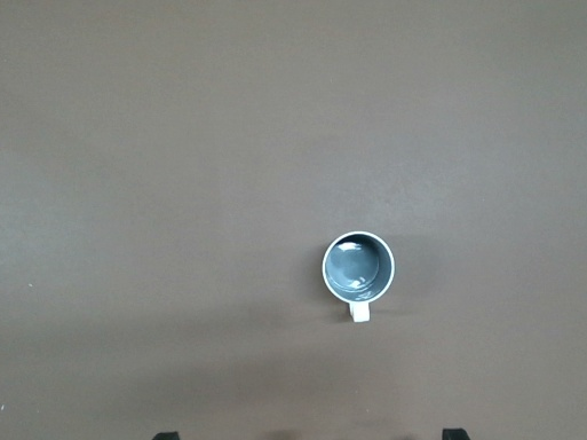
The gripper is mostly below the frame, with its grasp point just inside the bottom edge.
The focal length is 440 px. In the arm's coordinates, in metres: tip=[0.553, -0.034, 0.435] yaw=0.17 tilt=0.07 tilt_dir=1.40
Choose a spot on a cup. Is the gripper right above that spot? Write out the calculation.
Cup: at (357, 260)
Spot straight below the gripper: (323, 303)
Gap right in the image: about 0.046 m
Gap up in the image: about 0.057 m
Image right, in the arm's axes = (cos(yaw), sin(yaw)) = (cos(0.17), sin(0.17)) = (0.986, 0.169)
Image up, in the arm's axes = (-sin(yaw), cos(yaw)) = (-0.169, 0.986)
Move = gap right * image right + gap up * image up = 0.046 * (0.986, 0.169) + 0.057 * (-0.169, 0.986) = (0.036, 0.064) m
New position = tip + move = (0.553, -0.034) + (0.036, 0.064) = (0.589, 0.030) m
Length of the move = sqrt(0.036^2 + 0.064^2) = 0.073 m
Lined up (within 0.02 m)? 0.073 >= 0.02, so no
